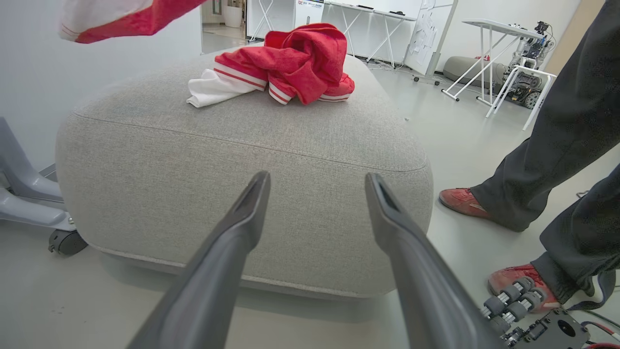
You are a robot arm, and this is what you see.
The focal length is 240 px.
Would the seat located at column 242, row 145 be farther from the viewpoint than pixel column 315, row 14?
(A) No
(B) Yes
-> A
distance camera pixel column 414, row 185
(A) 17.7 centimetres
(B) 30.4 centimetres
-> B
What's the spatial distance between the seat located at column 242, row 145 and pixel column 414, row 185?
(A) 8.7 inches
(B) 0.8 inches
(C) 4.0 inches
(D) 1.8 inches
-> A
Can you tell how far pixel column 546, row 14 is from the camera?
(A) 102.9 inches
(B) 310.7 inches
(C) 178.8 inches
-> A
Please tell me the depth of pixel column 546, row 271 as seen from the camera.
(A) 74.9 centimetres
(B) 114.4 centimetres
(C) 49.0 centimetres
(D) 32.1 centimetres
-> C
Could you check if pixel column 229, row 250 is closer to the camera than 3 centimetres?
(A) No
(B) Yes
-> A
